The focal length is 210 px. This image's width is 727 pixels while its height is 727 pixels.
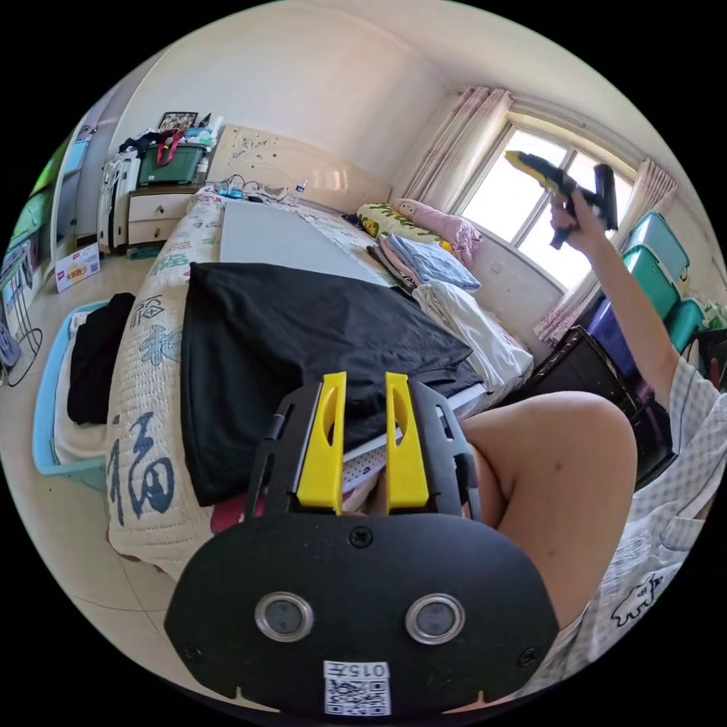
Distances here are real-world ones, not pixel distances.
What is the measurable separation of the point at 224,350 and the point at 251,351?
35 millimetres

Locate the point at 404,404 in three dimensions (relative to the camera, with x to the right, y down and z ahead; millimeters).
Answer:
(17, 15, 97)

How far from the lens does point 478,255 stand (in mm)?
1778

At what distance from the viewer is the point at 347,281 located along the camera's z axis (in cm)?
52.3

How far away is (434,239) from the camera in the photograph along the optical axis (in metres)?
1.461

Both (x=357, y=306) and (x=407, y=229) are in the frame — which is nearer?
(x=357, y=306)

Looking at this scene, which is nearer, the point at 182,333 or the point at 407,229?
the point at 182,333

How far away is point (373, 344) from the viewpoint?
0.384 metres

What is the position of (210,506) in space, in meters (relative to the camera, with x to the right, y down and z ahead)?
(-0.132, 0.115, 0.128)

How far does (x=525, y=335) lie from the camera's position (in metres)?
1.599

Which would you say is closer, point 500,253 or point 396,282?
point 396,282

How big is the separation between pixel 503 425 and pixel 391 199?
3246mm

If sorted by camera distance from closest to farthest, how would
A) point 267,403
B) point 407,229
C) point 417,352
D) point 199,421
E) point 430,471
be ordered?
point 430,471, point 199,421, point 267,403, point 417,352, point 407,229

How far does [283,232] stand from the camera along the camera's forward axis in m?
0.751

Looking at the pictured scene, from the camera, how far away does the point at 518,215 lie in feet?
5.105

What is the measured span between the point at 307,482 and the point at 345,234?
62.99 inches

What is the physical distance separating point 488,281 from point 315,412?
227.3cm

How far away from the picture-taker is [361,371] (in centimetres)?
30.5

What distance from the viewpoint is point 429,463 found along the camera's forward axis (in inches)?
2.76

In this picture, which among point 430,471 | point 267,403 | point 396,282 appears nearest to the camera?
point 430,471

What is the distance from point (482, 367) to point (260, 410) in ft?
1.887

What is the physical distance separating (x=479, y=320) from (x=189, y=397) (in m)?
0.776

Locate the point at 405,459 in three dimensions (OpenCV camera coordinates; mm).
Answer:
(14, 32, 72)
